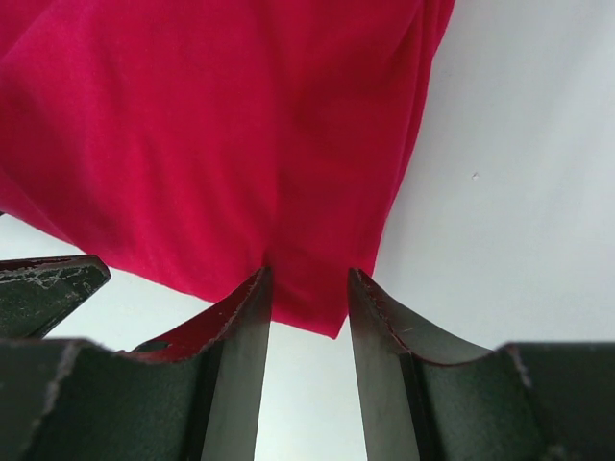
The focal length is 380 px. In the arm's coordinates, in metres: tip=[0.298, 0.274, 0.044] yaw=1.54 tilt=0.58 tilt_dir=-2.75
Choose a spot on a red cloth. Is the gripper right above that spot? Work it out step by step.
Red cloth: pixel (202, 141)
Going straight down, the gripper lands at: (311, 270)
Error right in the picture: about -0.043 m
Error up in the picture: about 0.051 m
Picture right, in the arm's axes = (cos(yaw), sin(yaw)) = (cos(1.54), sin(1.54)) = (0.031, 1.000)
Picture up, in the arm's axes = (-sin(yaw), cos(yaw)) = (-1.000, 0.031)
Move = error right * picture right + error up * picture up = -0.043 * (0.031, 1.000) + 0.051 * (-1.000, 0.031) = (-0.052, -0.041) m
Goal = tip + move = (0.298, 0.274) + (-0.052, -0.041) = (0.246, 0.233) m
Length of the move = sqrt((-0.052)^2 + (-0.041)^2) = 0.066 m
Lined up (within 0.02 m)? 0.066 >= 0.02, so no
